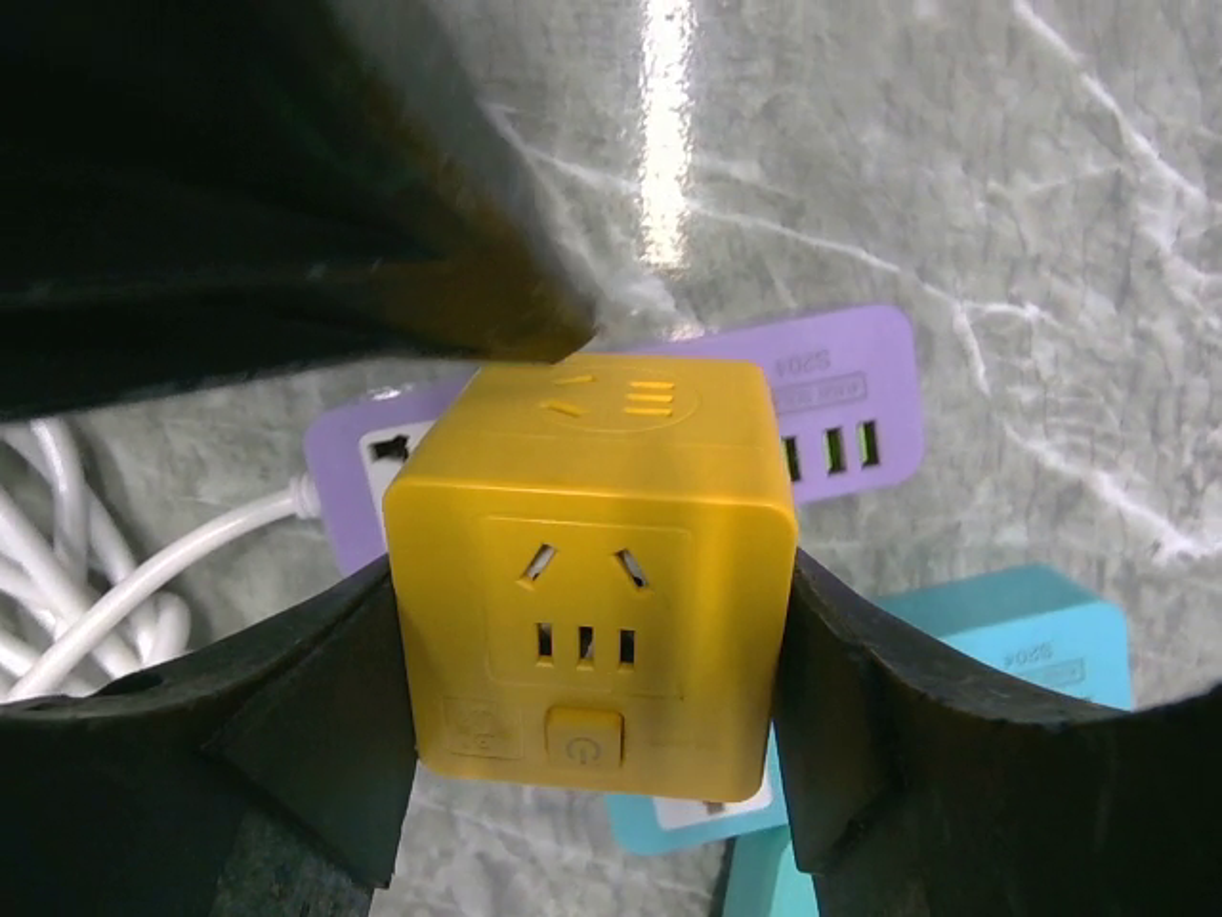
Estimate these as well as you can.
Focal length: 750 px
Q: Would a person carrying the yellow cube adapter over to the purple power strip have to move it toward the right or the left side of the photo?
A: right
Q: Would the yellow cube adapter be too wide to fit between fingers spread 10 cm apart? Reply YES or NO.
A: NO
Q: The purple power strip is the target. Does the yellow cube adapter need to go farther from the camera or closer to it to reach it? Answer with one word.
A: farther
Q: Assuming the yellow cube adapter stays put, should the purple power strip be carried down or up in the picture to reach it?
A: down
